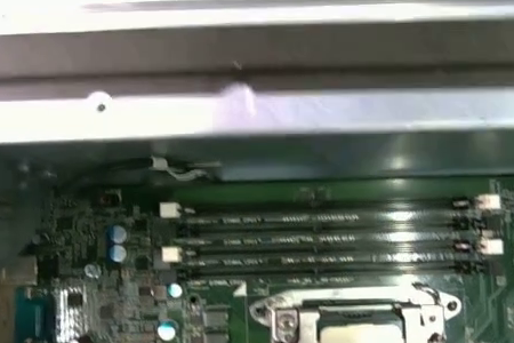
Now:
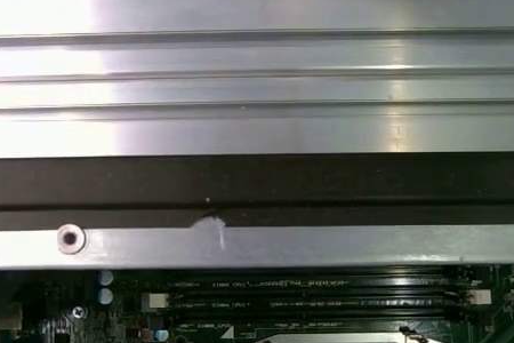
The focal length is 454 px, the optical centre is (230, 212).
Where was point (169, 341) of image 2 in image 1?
[182, 298]
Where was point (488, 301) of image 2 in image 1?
[499, 251]
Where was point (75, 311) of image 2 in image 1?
[88, 270]
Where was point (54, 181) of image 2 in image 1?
[86, 51]
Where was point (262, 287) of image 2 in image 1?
[273, 243]
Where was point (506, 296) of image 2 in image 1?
out of view
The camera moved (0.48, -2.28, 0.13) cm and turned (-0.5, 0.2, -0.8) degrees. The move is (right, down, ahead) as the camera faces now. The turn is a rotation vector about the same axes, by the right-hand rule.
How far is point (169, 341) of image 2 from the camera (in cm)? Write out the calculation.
In image 1: (182, 298)
Lens distortion: small
Without the rotation = (182, 298) rotated by (0.5, -0.2, 0.8) degrees = (179, 293)
Disparity in y = 293 - 341 = -48 px
Pixels from centre = 293 - 212 = 81 px
Depth = (focal length × move down - pixels from centre × move ahead) / disparity = (454 × (-2.28) - 81 × 0.13) / (-48) = (-1035.12 - 10.53) / (-48) = -1045.65 / (-48) = 21.8 cm
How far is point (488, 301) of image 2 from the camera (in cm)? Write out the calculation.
In image 1: (499, 251)
Lens distortion: small
Without the rotation = (499, 251) rotated by (0.5, -0.2, 0.8) degrees = (496, 251)
Disparity in y = 251 - 301 = -50 px
Pixels from centre = 251 - 212 = 39 px
Depth = (focal length × move down - pixels from centre × move ahead) / disparity = (454 × (-2.28) - 39 × 0.13) / (-50) = (-1035.12 - 5.07) / (-50) = -1040.19 / (-50) = 20.8 cm
